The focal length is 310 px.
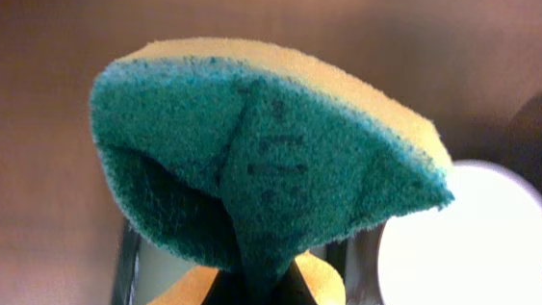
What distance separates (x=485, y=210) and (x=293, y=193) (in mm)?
347

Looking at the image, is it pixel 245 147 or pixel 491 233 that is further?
pixel 491 233

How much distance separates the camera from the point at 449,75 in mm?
358

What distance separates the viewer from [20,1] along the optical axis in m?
0.309

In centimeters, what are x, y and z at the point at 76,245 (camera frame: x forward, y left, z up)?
(28.1, 17.9, -8.6)

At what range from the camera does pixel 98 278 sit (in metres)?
0.280

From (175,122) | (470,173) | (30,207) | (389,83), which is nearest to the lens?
(175,122)

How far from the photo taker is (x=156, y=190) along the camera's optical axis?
7.0 cm

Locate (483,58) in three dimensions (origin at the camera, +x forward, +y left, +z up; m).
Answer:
(0.368, -0.249, 0.111)

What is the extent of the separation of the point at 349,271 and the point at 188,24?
30.3 cm

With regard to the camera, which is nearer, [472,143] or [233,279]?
[233,279]

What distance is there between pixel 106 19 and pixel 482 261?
46.2cm

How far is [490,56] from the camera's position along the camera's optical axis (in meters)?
0.370

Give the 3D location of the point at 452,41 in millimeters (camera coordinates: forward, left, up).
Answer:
(366, -213, 130)

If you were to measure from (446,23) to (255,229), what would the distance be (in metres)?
0.403

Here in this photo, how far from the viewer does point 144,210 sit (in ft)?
0.230

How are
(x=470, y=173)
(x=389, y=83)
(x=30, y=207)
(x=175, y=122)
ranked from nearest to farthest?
(x=175, y=122) < (x=30, y=207) < (x=470, y=173) < (x=389, y=83)

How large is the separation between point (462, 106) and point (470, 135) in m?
0.034

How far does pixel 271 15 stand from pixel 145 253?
10.83 inches

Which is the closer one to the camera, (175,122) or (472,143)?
(175,122)

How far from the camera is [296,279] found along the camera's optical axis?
0.228 feet

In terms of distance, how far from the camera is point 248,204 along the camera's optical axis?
6.7cm

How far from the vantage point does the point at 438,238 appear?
321 mm
